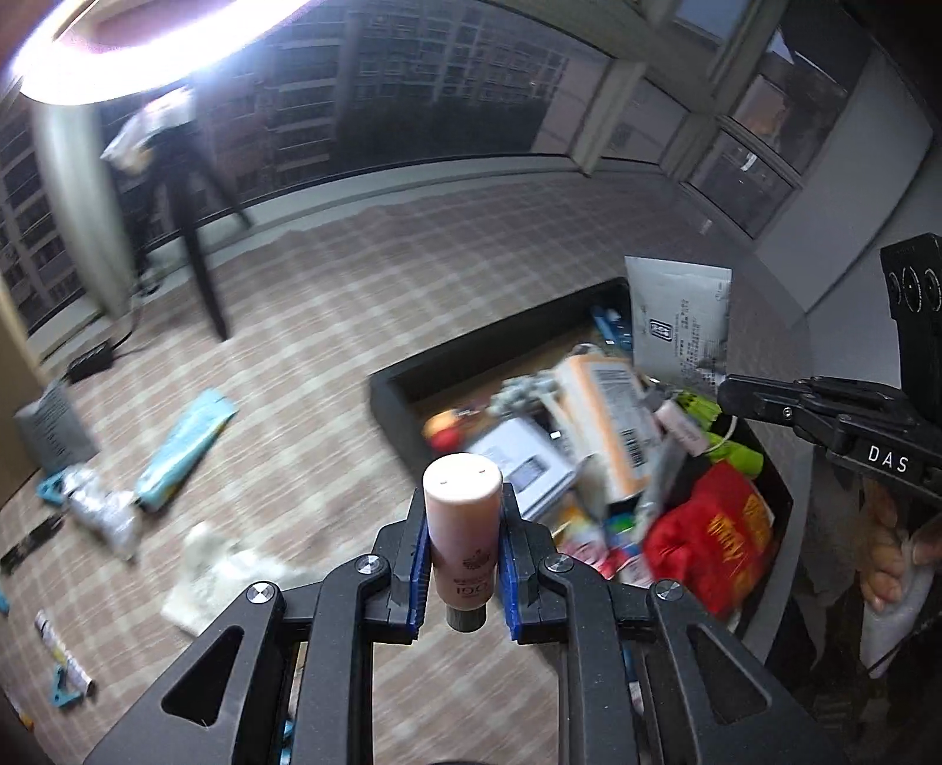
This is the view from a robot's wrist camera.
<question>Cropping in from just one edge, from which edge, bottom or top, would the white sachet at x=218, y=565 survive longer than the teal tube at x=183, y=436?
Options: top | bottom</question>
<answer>top</answer>
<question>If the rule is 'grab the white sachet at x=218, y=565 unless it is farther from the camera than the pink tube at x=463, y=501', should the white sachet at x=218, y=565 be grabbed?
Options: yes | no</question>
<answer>no</answer>
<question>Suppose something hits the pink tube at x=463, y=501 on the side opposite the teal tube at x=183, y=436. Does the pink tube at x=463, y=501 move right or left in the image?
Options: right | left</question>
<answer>left</answer>
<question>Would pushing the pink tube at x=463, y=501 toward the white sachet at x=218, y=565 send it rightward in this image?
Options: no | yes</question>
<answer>no</answer>
